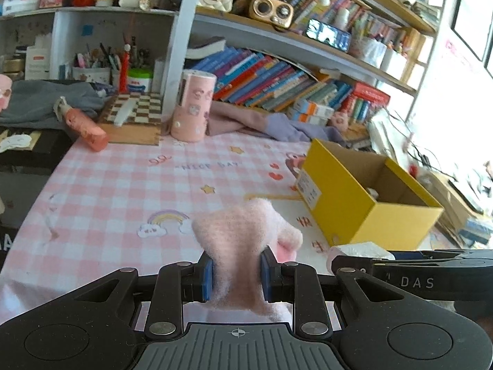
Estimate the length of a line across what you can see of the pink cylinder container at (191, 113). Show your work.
Real size ~ 7.3 cm
Edge pixels: (178, 103), (209, 109)
Apparent size = sqrt((209 - 178)**2 + (109 - 103)**2) = 32 px
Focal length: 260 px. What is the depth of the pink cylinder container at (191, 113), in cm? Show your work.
Distance = focal length * real size / apparent size = 260 * 7.3 / 32 = 59.3 cm
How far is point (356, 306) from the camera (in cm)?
6.8
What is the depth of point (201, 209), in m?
0.41
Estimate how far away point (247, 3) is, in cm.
63.0
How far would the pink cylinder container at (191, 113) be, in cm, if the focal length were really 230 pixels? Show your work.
Distance = focal length * real size / apparent size = 230 * 7.3 / 32 = 52.5 cm
